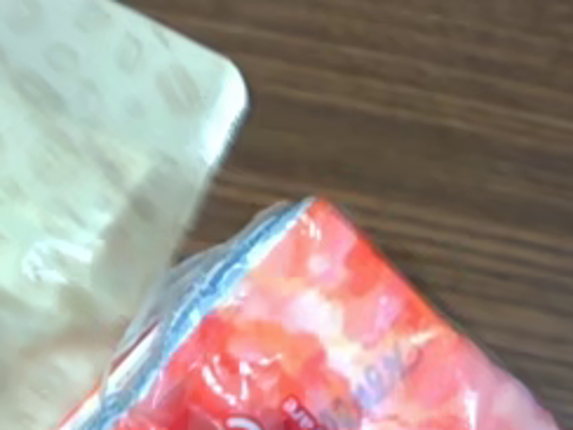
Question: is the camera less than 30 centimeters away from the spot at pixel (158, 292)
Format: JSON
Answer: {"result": true}

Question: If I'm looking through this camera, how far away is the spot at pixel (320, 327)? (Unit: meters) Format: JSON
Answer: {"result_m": 0.092}

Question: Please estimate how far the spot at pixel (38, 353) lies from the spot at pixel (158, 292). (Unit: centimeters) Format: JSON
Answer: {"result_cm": 2.1}

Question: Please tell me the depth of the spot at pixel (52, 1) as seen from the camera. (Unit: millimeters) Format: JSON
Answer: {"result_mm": 116}

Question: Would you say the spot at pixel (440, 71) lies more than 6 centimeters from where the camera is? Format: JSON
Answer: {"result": true}

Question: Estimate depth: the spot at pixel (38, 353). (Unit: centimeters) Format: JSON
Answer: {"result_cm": 11.5}

